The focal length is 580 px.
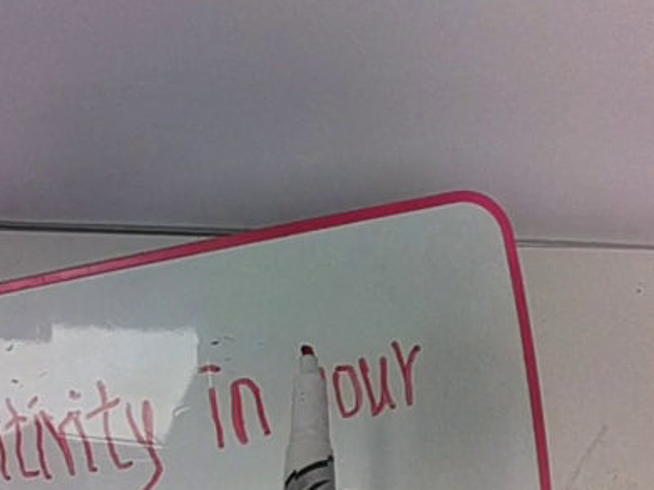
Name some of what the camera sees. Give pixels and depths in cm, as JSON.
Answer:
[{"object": "whiteboard", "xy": [452, 311], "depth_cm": 27.1}, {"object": "white marker", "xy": [306, 445], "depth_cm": 10.7}]

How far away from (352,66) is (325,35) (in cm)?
4.4

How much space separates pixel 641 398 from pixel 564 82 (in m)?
0.329

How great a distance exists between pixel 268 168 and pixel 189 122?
0.113m

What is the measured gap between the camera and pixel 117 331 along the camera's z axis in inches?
9.83

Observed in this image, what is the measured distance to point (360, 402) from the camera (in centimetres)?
26.3

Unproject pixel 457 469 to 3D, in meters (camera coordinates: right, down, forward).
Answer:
(0.065, 0.111, 0.268)

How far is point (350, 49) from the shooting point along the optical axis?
593mm

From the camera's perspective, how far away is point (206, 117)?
2.223 feet

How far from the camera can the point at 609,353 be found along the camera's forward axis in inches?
19.39

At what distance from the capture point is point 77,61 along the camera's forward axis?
0.665 metres

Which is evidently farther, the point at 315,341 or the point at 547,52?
the point at 547,52

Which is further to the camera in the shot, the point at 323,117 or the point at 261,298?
the point at 323,117

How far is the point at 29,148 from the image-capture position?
2.504 feet

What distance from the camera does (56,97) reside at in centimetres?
70.2

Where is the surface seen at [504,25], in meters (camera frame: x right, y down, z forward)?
(0.182, -0.223, 0.542)

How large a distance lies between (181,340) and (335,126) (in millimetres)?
442
